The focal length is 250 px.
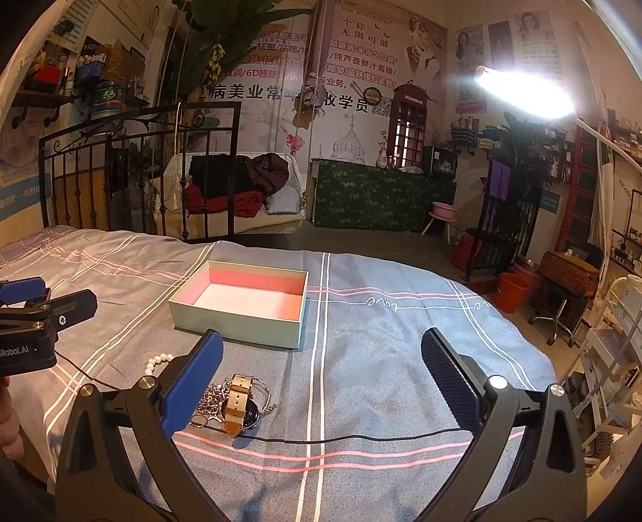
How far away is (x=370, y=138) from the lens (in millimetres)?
2854

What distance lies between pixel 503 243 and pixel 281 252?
221.0cm

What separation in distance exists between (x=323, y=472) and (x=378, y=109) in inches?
133.67

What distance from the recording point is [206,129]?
903 millimetres

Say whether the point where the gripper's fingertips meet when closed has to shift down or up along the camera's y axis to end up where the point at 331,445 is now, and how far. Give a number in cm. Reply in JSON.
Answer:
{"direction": "down", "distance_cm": 13.8}

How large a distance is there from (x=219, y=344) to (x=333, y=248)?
210.2 centimetres

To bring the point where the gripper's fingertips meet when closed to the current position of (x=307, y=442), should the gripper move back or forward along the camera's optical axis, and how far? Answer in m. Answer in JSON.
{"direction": "forward", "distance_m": 0.061}

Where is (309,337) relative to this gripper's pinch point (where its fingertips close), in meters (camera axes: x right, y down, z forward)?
(-0.018, 0.081, 0.228)

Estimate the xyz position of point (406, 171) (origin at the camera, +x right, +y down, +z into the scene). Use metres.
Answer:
(1.080, -1.099, 2.835)

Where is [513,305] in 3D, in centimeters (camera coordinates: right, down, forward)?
(159.9, 38.4, 155.1)

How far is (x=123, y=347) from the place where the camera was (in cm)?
26.1

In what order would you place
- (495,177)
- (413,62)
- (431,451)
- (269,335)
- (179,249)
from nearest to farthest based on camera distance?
(431,451) → (269,335) → (179,249) → (495,177) → (413,62)

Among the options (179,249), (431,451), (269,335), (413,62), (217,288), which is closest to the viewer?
(431,451)

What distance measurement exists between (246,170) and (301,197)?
0.47 meters

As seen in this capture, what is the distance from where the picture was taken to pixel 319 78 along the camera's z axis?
84.26 inches

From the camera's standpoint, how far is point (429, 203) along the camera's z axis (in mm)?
2902

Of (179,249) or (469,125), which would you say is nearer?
(179,249)

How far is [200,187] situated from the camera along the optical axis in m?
1.57

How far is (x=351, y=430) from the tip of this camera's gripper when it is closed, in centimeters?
15.7

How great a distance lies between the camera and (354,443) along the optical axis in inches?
7.19

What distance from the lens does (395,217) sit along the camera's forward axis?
2850mm

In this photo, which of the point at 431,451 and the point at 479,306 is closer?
the point at 431,451

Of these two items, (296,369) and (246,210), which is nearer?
(296,369)

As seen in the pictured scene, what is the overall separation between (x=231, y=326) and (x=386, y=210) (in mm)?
2718

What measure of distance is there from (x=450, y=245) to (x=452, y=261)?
0.64 metres

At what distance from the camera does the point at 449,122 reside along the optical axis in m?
2.86

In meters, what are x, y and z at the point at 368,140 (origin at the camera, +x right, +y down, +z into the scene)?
(0.616, -1.510, 2.855)
